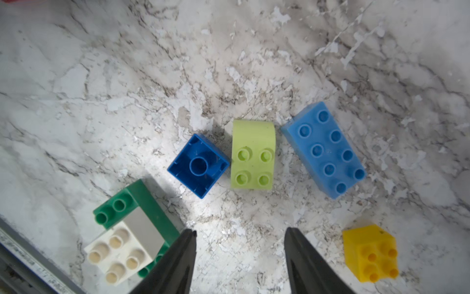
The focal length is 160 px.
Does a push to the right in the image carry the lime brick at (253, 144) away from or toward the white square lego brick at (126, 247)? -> away from
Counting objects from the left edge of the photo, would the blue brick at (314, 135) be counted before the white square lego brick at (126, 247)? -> no
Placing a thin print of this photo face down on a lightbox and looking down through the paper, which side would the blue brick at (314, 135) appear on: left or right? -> left
